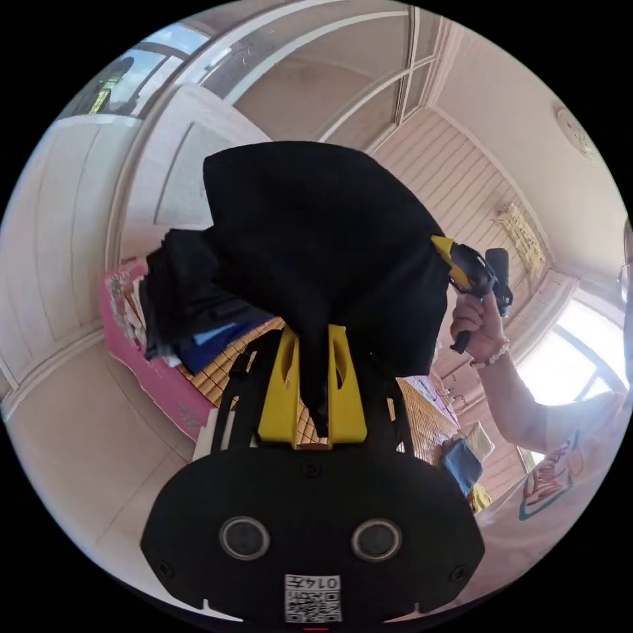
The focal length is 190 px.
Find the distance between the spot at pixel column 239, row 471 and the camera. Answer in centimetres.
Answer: 4.2 cm
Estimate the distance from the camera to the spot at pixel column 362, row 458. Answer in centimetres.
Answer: 4.7 cm
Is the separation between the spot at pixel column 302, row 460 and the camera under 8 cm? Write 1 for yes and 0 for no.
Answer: 1
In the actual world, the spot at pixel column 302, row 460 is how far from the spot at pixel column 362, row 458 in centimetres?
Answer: 1.8 cm
